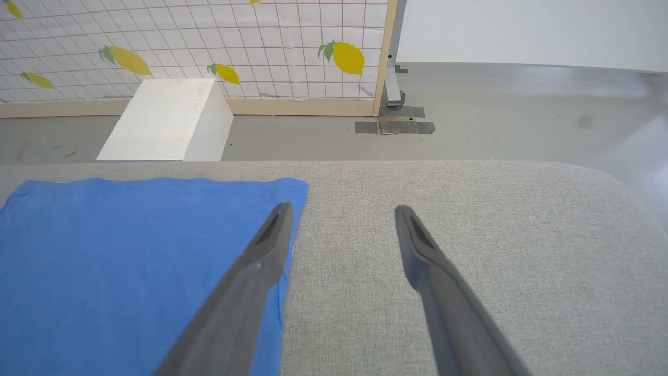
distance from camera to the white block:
65.3 centimeters
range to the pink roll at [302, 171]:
not in the image
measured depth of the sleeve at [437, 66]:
not in frame
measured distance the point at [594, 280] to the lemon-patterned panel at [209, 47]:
82.8 centimeters
